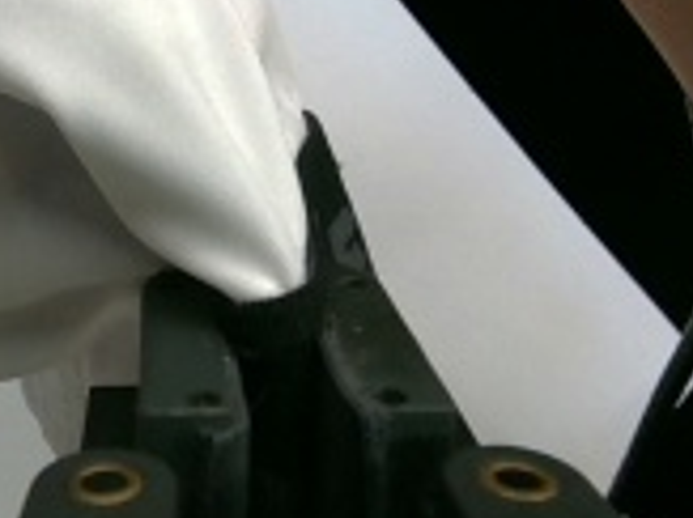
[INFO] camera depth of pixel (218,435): 77 millimeters.
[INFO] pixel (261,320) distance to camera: 95 millimeters.
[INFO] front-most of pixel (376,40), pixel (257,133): Pixel (257,133).
